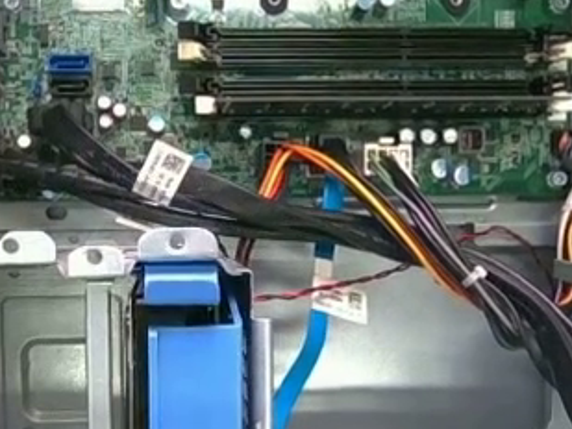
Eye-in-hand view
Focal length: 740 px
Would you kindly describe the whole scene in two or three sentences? This is the inside of a computer case, with a green circuit board and black memory slots along the top. Bundles of black, orange, yellow and red wires and a flat blue cable run across the middle. Below them are grey metal panels and a bright blue plastic part in a metal bracket.
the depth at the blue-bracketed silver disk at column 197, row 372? 0.160 m
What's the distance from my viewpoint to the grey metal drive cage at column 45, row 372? 0.302 m
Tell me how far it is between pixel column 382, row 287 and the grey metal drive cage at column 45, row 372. 0.152 m
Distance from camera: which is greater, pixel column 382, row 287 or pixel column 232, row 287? pixel column 382, row 287
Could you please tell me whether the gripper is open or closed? No gripper is visible
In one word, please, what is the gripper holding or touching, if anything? Nothing
